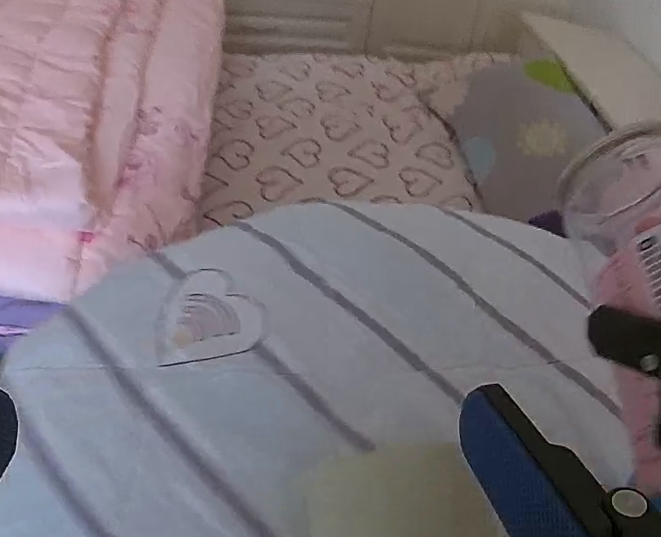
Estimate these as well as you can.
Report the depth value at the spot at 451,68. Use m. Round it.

~1.38 m.

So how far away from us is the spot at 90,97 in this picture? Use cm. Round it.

~75 cm.

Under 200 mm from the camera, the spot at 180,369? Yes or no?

No.

